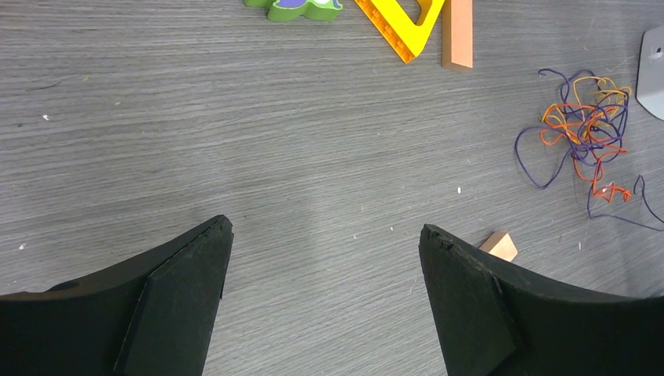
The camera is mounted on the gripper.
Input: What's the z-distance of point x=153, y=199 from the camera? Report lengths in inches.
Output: 8.3 inches
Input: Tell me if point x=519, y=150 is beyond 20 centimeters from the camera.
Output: yes
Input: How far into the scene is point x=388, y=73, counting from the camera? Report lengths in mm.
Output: 285 millimeters
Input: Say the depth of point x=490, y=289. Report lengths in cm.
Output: 8.4 centimeters
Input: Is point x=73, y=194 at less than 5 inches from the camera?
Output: no
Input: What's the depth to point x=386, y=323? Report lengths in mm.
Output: 272 millimeters
